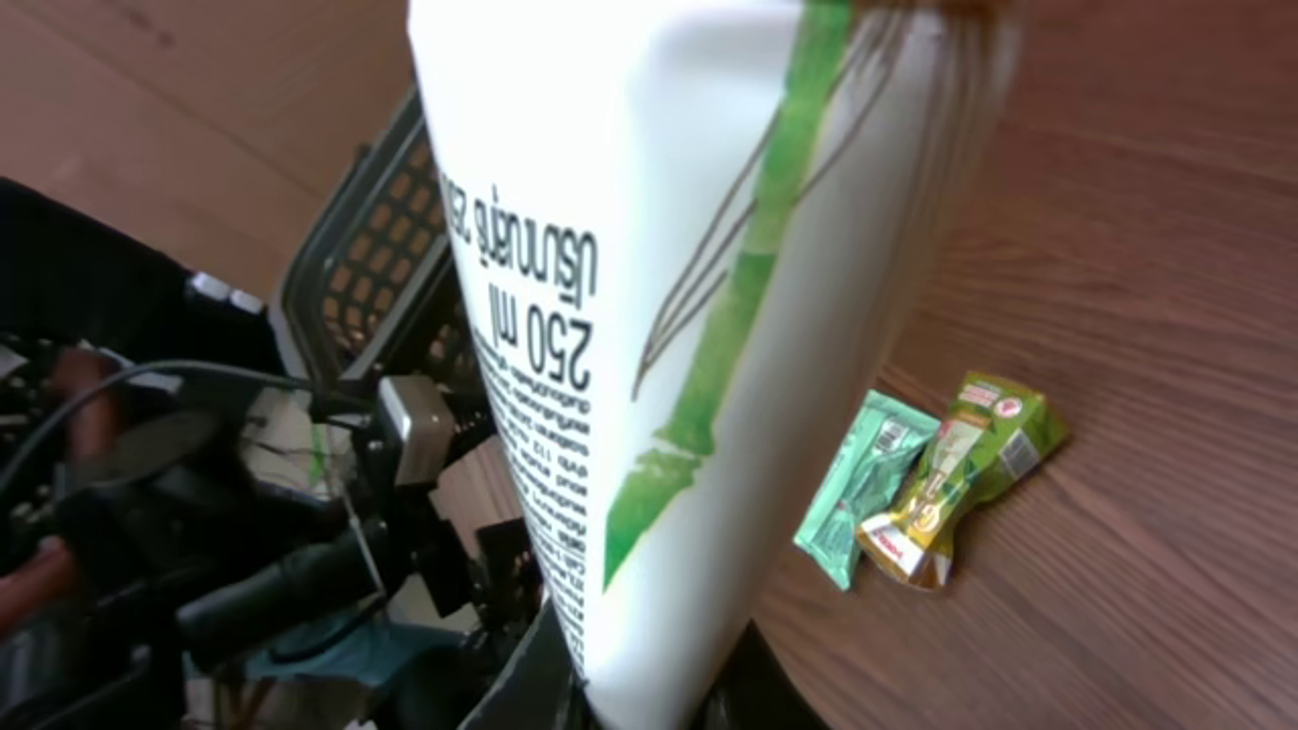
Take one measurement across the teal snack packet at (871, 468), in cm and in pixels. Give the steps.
True size ≈ 12.1 cm
Endpoints: (819, 563), (905, 407)
Apparent size = √((905 − 819)² + (563 − 407)²) = 178 px
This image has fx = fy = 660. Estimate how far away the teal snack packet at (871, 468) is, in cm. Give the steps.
Depth = focal length × true size / apparent size = 660 × 12.1 / 178 = 44.9 cm
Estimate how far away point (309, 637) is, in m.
0.356
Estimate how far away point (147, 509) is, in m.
0.283
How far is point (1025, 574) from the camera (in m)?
0.383
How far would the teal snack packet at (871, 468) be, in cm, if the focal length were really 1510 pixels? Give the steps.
Depth = focal length × true size / apparent size = 1510 × 12.1 / 178 = 102.6 cm
